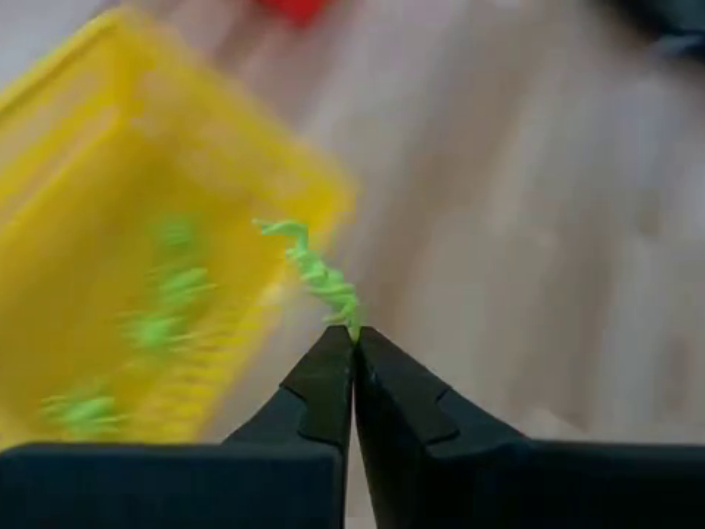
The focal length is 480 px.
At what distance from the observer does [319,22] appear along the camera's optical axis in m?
0.275

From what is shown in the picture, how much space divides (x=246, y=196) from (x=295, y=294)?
0.171 feet

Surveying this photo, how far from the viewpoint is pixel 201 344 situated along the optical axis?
20.0 cm

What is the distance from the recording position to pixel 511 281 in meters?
0.284

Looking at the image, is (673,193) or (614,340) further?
(673,193)

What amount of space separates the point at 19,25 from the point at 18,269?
116 mm

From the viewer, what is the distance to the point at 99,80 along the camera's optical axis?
17.4 centimetres

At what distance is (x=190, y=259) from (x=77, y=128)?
69 mm

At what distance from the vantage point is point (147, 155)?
0.210 m

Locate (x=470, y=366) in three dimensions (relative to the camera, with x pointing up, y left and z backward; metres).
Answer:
(-0.054, -0.062, -0.258)

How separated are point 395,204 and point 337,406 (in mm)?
205

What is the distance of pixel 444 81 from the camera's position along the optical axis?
30.4 centimetres

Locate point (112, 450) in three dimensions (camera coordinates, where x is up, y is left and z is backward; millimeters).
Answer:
(-14, 18, -34)

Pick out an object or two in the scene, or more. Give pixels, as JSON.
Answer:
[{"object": "light green trinket", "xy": [316, 275]}]

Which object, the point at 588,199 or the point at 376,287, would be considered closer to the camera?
the point at 376,287

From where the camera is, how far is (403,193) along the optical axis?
10.57 inches

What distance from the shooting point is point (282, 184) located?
196mm
